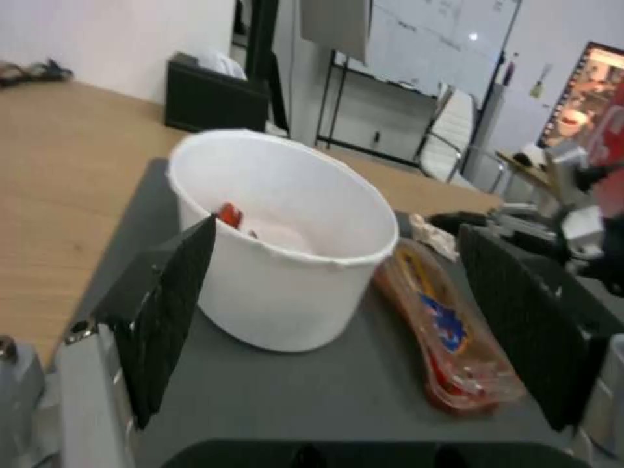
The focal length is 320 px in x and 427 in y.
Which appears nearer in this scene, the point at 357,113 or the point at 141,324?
the point at 141,324

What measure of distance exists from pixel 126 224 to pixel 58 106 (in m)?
0.330

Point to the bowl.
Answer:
(280, 241)

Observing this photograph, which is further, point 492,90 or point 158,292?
point 492,90

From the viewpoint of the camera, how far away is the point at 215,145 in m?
0.372

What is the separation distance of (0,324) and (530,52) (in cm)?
395.6

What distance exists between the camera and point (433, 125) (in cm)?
247.7

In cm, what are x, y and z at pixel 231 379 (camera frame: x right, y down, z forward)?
(-6.5, 8.8, 25.6)

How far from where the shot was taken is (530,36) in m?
3.004

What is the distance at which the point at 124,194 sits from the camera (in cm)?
40.7

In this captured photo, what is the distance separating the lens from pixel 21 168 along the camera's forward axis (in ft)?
1.257

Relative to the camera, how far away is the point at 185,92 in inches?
23.76

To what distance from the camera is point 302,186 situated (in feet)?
1.415

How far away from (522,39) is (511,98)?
41.2 cm

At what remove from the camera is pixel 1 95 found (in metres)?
0.510

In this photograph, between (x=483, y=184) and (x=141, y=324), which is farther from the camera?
(x=483, y=184)

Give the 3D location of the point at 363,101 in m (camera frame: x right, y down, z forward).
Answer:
(0.501, -0.979, 3.057)
